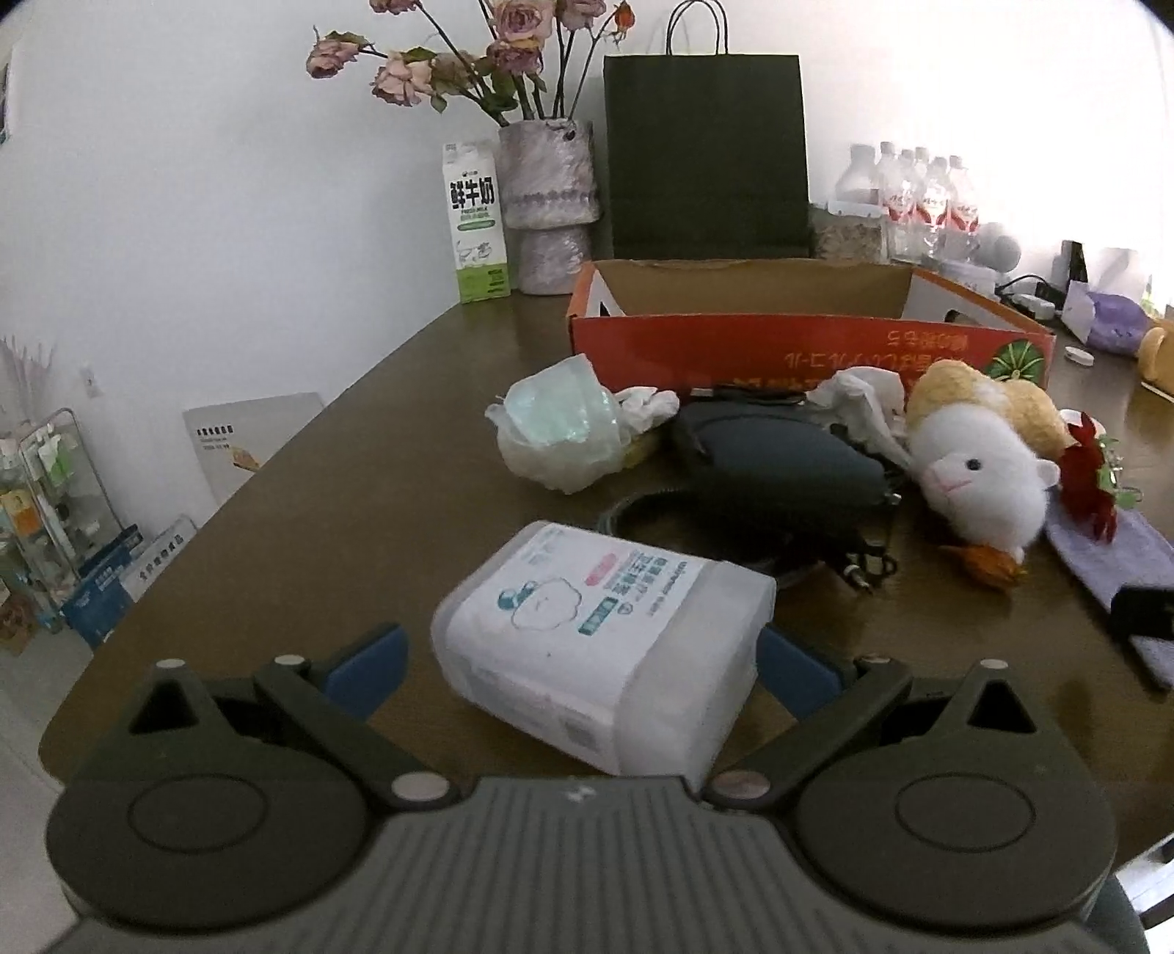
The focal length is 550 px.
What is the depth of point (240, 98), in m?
0.649
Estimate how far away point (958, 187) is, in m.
0.586
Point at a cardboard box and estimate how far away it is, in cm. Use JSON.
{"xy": [780, 323], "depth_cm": 27.4}
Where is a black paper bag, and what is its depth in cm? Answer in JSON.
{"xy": [706, 147], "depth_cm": 57.2}
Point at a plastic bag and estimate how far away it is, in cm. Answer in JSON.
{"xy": [560, 435], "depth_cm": 23.5}
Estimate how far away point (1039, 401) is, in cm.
21.2
